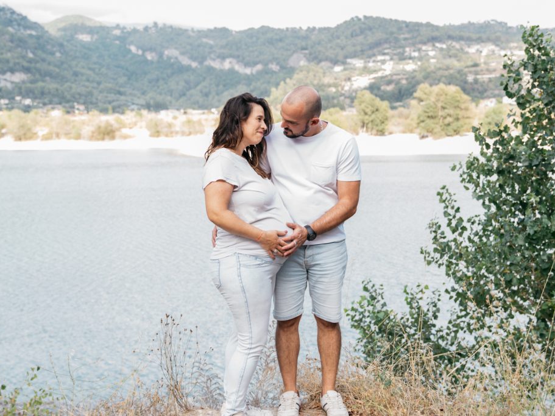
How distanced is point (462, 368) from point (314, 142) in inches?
79.0

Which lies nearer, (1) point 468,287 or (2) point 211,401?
(2) point 211,401

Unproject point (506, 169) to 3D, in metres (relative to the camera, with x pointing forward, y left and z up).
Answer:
(3.70, -1.39, 0.24)

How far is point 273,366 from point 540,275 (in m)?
1.69

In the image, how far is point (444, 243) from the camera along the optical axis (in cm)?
420

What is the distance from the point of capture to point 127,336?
27.1ft

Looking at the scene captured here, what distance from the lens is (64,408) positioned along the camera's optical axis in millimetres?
3279

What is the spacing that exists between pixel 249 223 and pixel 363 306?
7.12 feet

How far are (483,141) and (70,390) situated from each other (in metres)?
4.14

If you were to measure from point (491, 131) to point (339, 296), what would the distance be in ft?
5.53

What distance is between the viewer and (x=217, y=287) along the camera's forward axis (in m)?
2.47

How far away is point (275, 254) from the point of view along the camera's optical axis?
2395 millimetres

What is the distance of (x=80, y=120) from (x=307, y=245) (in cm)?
6794

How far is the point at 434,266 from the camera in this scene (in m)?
10.2

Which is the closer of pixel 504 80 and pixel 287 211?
pixel 287 211

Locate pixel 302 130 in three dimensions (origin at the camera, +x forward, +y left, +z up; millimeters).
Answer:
(2464, -100, 311)

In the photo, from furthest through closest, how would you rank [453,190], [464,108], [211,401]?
[464,108] > [453,190] > [211,401]

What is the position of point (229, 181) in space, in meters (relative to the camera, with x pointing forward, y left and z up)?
(2.32, 0.18, 0.10)

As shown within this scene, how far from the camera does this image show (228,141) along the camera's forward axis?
7.87 feet

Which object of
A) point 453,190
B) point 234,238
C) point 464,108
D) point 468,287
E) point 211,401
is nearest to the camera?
point 234,238

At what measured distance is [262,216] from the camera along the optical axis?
2.42 metres

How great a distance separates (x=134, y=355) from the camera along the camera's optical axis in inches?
277

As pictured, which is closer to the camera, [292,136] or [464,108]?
[292,136]
